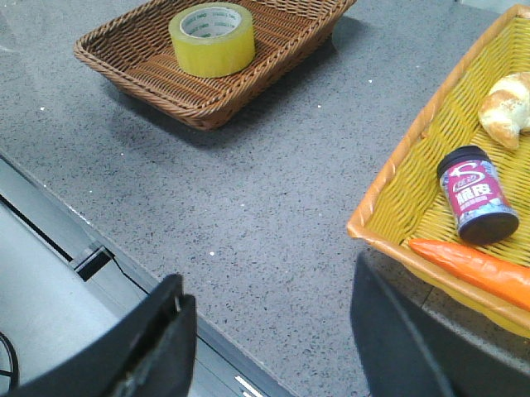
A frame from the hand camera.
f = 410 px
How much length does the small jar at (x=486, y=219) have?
8.7 cm
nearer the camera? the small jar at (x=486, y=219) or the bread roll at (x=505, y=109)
the small jar
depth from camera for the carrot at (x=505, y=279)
30.8 cm
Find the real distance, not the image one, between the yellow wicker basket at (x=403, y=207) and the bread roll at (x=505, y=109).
16.5 cm
